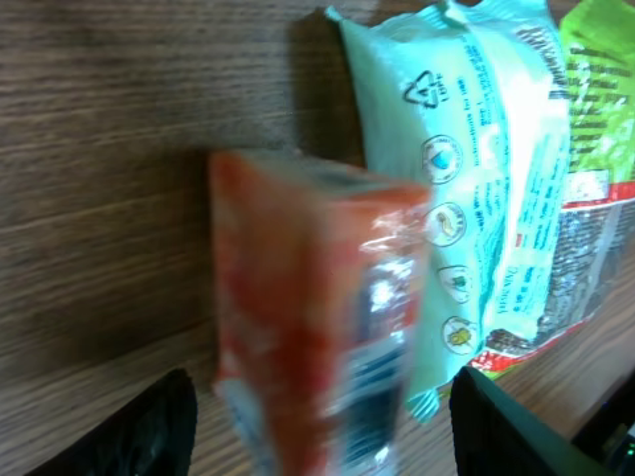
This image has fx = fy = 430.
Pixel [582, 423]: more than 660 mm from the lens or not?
no
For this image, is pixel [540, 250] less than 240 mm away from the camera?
yes
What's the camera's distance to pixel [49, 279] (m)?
0.090
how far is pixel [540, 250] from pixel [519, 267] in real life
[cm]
1.1
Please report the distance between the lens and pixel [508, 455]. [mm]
67
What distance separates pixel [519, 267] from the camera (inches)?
5.5
